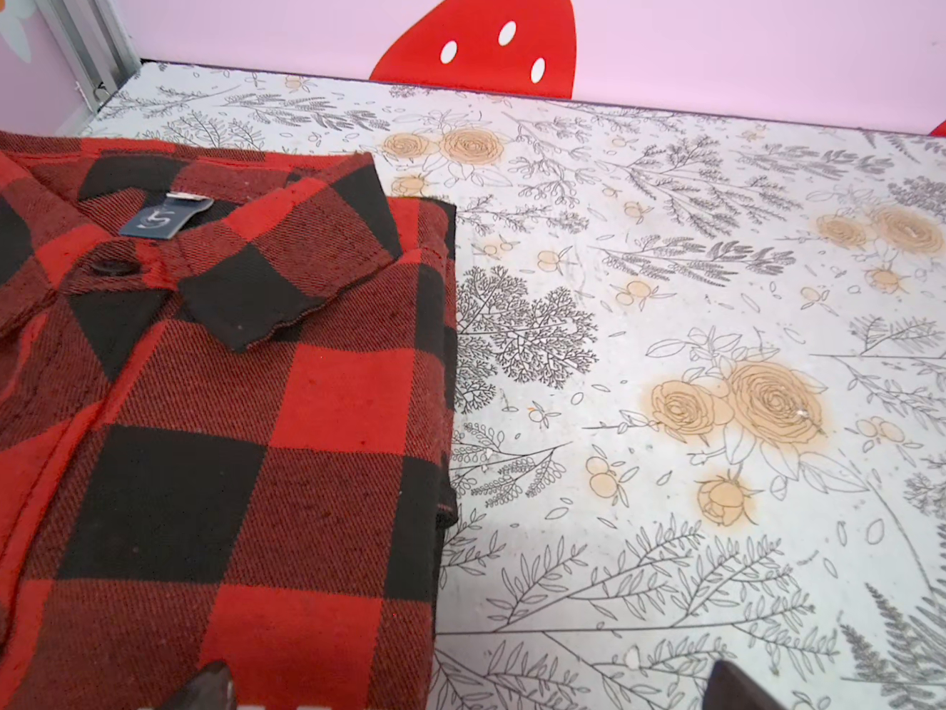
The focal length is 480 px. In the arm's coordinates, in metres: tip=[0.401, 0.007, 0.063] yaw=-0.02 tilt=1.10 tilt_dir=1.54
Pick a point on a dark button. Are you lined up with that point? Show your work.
Dark button: pixel (110, 267)
Where the gripper would land if it went straight down: (469, 709)
Offset right in the image ≈ -0.120 m
Offset up in the image ≈ 0.113 m
Image right, in the arm's axes = (cos(yaw), sin(yaw)) = (cos(-0.02), sin(-0.02)) = (1.000, -0.020)
Image up, in the arm's axes = (-sin(yaw), cos(yaw)) = (0.020, 1.000)
Move = offset right × image right + offset up × image up = -0.120 × (1.000, -0.020) + 0.113 × (0.020, 1.000) = (-0.118, 0.115) m
Goal = tip + move = (0.401, 0.007) + (-0.118, 0.115) = (0.283, 0.122) m
Length of the move = √((-0.118)² + 0.115²) = 0.165 m
Lined up (within 0.02 m)? 0.165 ≥ 0.02, so no
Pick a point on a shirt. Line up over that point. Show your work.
Shirt: pixel (129, 439)
Where the gripper would land if it went straight down: (469, 709)
Offset right in the image ≈ -0.095 m
Offset up in the image ≈ 0.056 m
Image right, in the arm's axes = (cos(yaw), sin(yaw)) = (cos(-0.02), sin(-0.02)) = (1.000, -0.020)
Image up, in the arm's axes = (-sin(yaw), cos(yaw)) = (0.020, 1.000)
Move = offset right × image right + offset up × image up = -0.095 × (1.000, -0.020) + 0.056 × (0.020, 1.000) = (-0.094, 0.058) m
Goal = tip + move = (0.401, 0.007) + (-0.094, 0.058) = (0.307, 0.065) m
Length of the move = √((-0.094)² + 0.058²) = 0.110 m
Already lined up (within 0.02 m)? 0.110 ≥ 0.02, so no
